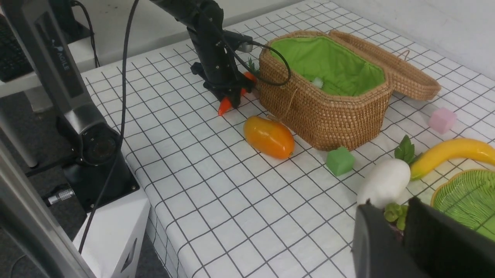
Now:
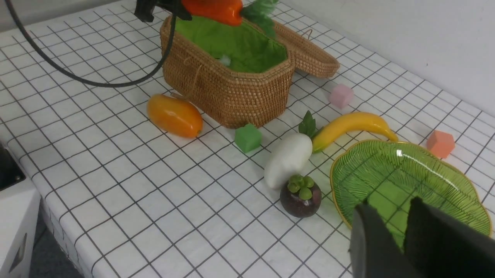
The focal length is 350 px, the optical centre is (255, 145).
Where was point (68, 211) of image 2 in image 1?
[174, 221]
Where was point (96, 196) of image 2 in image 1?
[199, 209]
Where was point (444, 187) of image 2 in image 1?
out of view
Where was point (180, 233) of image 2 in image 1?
[272, 252]
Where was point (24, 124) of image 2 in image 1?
[140, 140]
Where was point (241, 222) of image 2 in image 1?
[332, 247]
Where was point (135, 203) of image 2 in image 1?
[232, 218]
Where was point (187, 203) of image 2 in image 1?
[279, 222]
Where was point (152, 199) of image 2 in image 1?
[247, 215]
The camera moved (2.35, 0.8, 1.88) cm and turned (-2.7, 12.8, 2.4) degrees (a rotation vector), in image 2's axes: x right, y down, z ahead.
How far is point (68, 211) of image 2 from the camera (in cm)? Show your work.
Same point in image 1: (174, 221)
Lens distortion: small
Without the rotation = (174, 221) rotated by (2.7, -12.8, -2.4) degrees = (90, 214)
Disparity in x = 90 - 68 = 22 px
Pixels from centre = 90 - 255 = -165 px
Depth = (focal length * move right - pixels from centre * move ahead) / disparity = (350 * 2.35 - (-165) * 1.88) / 22 = (822.5 - (-310.2)) / 22 = 1132.7 / 22 = 51.5 cm
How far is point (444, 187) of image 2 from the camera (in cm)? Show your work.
Same point in image 1: out of view, so can't triangulate
Depth ~ 62.3 cm
